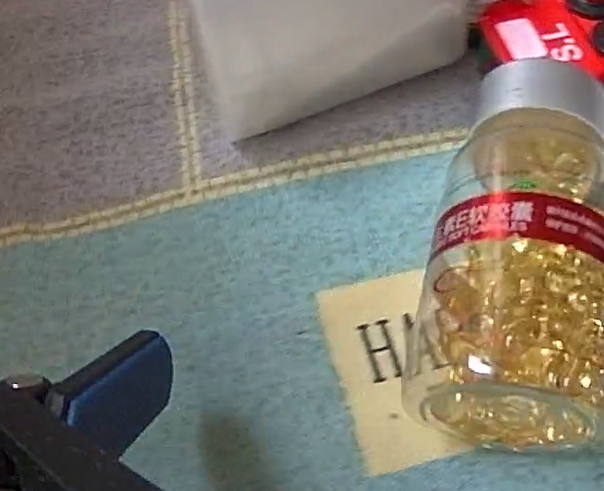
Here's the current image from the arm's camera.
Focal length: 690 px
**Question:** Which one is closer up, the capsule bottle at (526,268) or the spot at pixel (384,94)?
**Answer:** The capsule bottle at (526,268).

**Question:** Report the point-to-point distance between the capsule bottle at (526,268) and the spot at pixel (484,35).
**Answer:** 10 centimetres.

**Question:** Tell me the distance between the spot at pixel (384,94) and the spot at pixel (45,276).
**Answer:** 12 centimetres.

